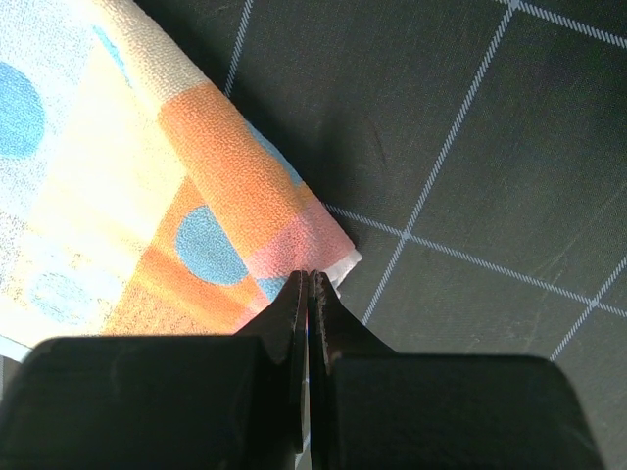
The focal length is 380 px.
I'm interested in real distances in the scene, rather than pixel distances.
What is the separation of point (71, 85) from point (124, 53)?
0.132 ft

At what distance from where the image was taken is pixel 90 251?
0.209 metres

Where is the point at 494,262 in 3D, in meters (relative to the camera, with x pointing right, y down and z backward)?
(0.091, 0.014, -0.195)

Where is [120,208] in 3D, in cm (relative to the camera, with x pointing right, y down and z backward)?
(-10.1, -1.4, -19.8)

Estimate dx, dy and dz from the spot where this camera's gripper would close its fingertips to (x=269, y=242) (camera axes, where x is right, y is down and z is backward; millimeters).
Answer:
(-16, -15, -8)

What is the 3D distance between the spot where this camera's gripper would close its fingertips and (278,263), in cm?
1.5

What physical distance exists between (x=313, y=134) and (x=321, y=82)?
0.077 feet

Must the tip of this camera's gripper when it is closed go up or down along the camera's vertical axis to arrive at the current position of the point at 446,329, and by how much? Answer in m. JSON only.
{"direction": "down", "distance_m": 0.035}

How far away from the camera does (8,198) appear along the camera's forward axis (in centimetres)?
20.3

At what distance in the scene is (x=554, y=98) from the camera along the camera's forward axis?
165mm

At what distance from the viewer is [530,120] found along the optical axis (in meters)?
0.169

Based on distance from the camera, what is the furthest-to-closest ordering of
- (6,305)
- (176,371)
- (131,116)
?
1. (6,305)
2. (131,116)
3. (176,371)

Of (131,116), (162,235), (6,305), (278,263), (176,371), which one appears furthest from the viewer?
(6,305)

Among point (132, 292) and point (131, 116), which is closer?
point (131, 116)

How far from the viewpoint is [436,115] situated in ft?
0.565

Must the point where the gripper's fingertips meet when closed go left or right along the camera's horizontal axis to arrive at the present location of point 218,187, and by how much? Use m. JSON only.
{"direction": "left", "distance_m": 0.037}

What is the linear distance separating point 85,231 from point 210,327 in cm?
8.6

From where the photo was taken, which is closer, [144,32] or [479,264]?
[144,32]

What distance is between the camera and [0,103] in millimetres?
186

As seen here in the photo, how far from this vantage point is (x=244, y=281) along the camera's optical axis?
20.5 cm

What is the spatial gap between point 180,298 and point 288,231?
0.094m

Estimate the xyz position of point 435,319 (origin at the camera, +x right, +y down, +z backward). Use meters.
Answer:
(0.066, 0.047, -0.210)

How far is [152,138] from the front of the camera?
0.603 ft

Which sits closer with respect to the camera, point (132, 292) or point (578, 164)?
point (578, 164)

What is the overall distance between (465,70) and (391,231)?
0.080 metres

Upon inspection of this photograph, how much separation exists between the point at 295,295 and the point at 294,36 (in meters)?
0.118

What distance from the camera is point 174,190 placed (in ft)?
0.628
